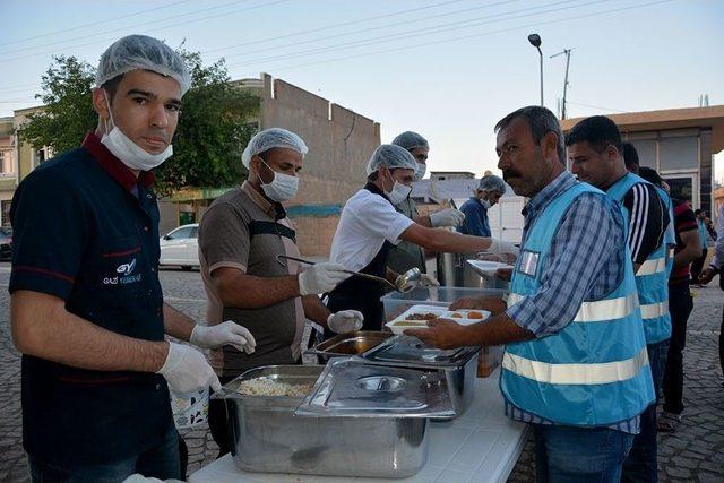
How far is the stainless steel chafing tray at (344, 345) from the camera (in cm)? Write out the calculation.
Endpoints: (305, 353), (391, 333)
Actual span ~ 37.8 cm
Span in the image = sqrt((391 - 305)**2 + (353 - 333)**2) = 88 px
Focal length ~ 540 px
Distance = focal length * actual span / span in the image = 540 * 37.8 / 88 = 232.0 cm
